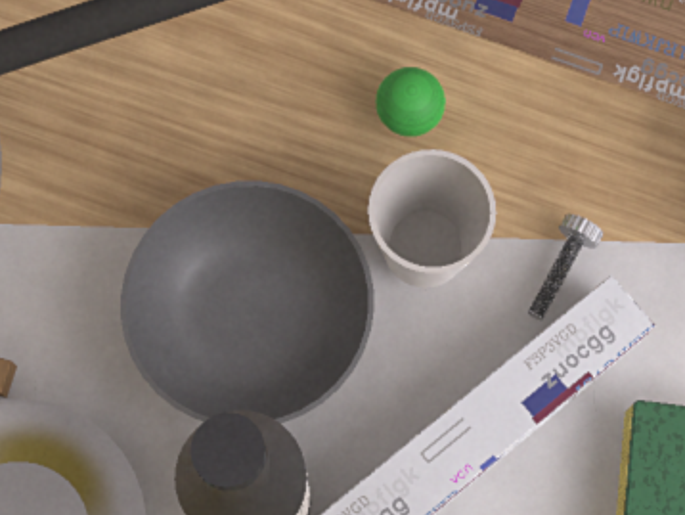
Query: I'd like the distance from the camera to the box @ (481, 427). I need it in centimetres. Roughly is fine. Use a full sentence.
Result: The depth at the box @ (481, 427) is 88 cm.
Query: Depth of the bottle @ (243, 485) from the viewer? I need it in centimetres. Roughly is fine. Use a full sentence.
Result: In this image, the depth of the bottle @ (243, 485) is roughly 69 cm.
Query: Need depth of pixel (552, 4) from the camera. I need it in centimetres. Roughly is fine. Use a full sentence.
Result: Seen from the camera, pixel (552, 4) lies at a depth of 190 cm.
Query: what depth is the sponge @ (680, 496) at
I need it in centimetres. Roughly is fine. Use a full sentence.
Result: The distance from the camera to the sponge @ (680, 496) is 88 cm.
